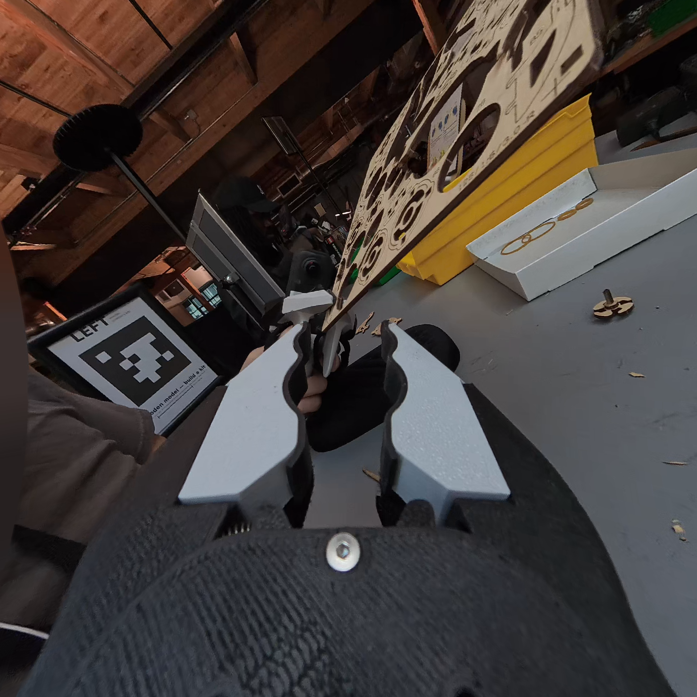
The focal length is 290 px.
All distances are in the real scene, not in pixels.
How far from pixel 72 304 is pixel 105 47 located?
3.894 metres

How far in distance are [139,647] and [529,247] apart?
45.2 cm

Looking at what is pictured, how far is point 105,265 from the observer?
4.816m

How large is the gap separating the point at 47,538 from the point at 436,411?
0.957 feet

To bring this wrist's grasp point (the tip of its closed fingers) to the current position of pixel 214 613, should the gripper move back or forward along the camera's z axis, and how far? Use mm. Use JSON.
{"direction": "back", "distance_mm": 110}

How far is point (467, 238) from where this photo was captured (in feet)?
1.418

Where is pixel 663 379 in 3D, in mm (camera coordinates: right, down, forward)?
(163, 16, 152)

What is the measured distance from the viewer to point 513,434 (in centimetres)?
7.6

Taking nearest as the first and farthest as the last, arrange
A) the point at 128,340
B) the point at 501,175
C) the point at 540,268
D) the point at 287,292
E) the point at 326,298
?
1. the point at 326,298
2. the point at 540,268
3. the point at 287,292
4. the point at 501,175
5. the point at 128,340

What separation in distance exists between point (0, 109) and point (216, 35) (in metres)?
2.040

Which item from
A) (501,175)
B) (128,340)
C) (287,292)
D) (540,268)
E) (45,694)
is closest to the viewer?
(45,694)

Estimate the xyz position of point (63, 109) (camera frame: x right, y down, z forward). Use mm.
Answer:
(-2859, -2397, 2932)

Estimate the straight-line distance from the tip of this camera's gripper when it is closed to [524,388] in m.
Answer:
0.140

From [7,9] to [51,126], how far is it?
149.7 cm

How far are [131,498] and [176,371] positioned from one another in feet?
2.445

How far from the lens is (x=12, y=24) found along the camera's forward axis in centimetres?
215.1

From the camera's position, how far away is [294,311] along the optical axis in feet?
0.727

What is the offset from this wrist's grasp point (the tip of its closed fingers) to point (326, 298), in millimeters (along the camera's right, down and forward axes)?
(-13, -19, 38)

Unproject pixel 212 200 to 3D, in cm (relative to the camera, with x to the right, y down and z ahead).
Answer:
(-50.9, -55.4, 109.7)

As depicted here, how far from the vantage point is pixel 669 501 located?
11.5 centimetres

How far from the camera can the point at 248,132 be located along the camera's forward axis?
438.6 cm

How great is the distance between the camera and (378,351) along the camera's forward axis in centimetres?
35.9

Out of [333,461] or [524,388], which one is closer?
[524,388]

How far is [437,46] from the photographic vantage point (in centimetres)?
399.2

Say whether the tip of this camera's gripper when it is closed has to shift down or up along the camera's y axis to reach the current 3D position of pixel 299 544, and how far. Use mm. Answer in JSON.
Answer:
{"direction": "down", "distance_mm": 47}

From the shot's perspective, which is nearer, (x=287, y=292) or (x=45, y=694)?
(x=45, y=694)

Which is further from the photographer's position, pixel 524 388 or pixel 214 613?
pixel 524 388
